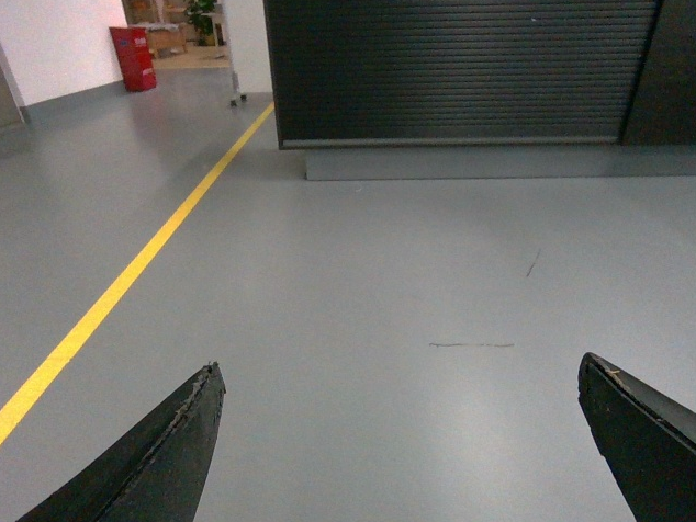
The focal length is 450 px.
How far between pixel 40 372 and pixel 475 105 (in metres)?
1.578

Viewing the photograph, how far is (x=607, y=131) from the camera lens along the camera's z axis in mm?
1688

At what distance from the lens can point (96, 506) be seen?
6.3 centimetres

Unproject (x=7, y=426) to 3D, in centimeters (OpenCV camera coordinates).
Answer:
(-63.4, 30.9, 82.7)

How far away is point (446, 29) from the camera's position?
1536 millimetres

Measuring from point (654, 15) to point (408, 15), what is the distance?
84.8cm

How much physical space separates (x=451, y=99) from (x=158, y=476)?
1.757 m

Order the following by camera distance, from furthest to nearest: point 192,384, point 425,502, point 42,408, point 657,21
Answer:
point 657,21, point 42,408, point 425,502, point 192,384

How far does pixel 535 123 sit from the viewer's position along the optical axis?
168.3 centimetres

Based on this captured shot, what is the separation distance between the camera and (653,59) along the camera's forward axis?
155.0 cm

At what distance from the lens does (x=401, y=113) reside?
1.682 m

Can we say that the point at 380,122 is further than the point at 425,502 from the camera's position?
Yes

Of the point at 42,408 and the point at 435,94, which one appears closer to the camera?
the point at 42,408

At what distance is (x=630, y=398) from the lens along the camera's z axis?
0.080 m

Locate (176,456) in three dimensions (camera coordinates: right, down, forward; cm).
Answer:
(-3.0, 3.5, 7.8)

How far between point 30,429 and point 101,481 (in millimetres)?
975

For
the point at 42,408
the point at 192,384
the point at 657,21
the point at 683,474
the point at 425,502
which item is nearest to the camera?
the point at 683,474

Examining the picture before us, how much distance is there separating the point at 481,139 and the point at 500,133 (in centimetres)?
7.4

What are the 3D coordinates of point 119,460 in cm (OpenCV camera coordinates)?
(-3.7, 3.2, 7.1)

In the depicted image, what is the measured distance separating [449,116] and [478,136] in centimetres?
14.1

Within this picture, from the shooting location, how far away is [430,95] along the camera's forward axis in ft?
5.403

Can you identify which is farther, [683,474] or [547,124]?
[547,124]

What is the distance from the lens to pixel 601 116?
1664mm
